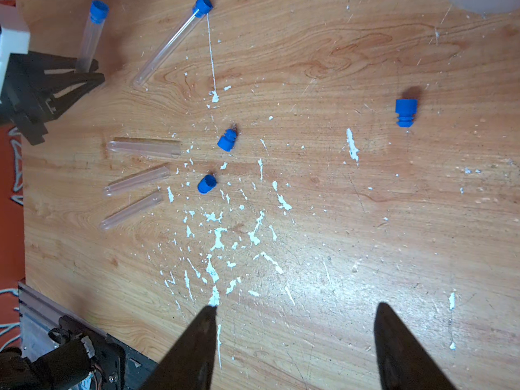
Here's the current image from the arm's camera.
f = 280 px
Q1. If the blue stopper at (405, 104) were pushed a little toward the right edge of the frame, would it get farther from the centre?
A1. Yes

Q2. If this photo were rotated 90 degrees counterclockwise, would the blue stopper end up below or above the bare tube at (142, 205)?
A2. Above

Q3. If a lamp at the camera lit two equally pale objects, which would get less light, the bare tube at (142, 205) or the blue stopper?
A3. The bare tube

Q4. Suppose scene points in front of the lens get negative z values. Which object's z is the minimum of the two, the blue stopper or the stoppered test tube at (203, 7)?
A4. The stoppered test tube

